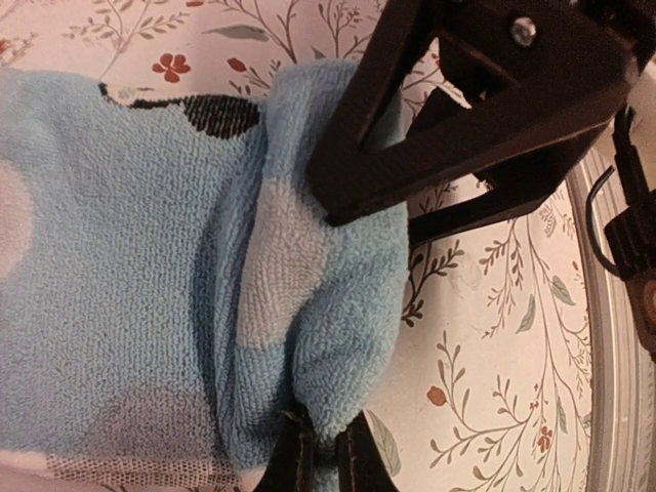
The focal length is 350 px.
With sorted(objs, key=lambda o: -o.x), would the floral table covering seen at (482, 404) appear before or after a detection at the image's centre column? before
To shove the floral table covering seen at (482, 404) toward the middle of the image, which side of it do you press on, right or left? right
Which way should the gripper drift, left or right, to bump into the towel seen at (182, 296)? left
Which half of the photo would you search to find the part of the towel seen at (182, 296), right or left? left
